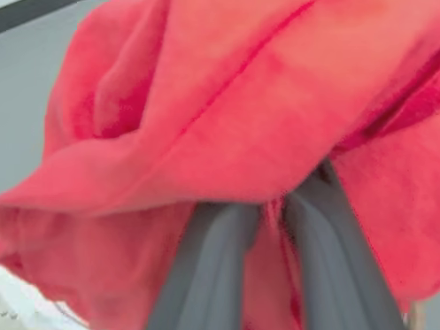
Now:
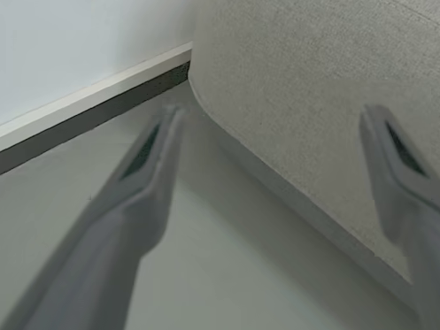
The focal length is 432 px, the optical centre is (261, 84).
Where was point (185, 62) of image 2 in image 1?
out of view
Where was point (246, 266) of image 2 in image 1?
hidden
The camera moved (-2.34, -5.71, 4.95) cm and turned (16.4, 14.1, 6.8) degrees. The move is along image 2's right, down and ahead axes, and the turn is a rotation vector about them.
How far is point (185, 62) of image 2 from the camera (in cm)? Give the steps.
In image 1: out of view, so can't triangulate
Depth by eye ~ 68.3 cm
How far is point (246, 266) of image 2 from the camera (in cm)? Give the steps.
In image 1: hidden, so can't triangulate
Depth by eye ~ 50.2 cm
